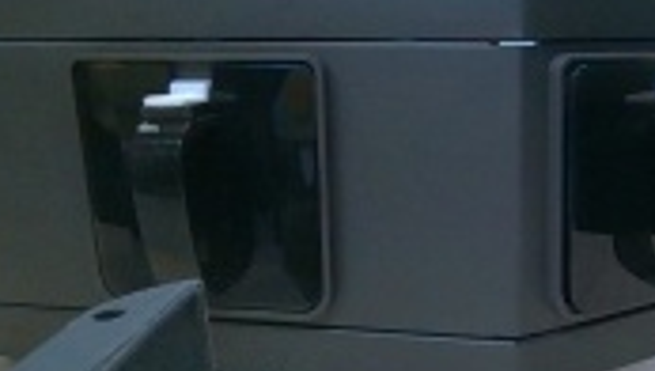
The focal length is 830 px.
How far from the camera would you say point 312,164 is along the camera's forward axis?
25.0cm

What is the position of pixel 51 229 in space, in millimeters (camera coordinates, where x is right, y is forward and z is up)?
(-89, 299, -15)

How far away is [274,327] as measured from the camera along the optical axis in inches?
10.71

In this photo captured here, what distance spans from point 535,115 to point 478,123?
0.016m

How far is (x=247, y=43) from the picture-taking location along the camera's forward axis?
0.255m

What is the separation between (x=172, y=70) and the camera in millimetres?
264

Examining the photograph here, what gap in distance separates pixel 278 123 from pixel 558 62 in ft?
0.272

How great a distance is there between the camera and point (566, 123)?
226mm

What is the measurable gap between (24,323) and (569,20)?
21.8cm

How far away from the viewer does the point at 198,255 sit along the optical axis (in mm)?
253

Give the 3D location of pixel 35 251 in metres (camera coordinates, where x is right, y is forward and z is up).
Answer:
(-0.095, 0.304, -0.023)

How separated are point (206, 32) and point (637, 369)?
19.1 centimetres

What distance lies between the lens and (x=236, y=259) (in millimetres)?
265

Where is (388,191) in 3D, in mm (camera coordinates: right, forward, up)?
(18, 246, -2)

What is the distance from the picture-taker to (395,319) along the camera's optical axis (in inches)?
9.97

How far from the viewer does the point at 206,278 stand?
0.259m

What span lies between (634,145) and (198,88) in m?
0.127

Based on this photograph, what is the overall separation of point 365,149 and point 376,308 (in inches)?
1.94
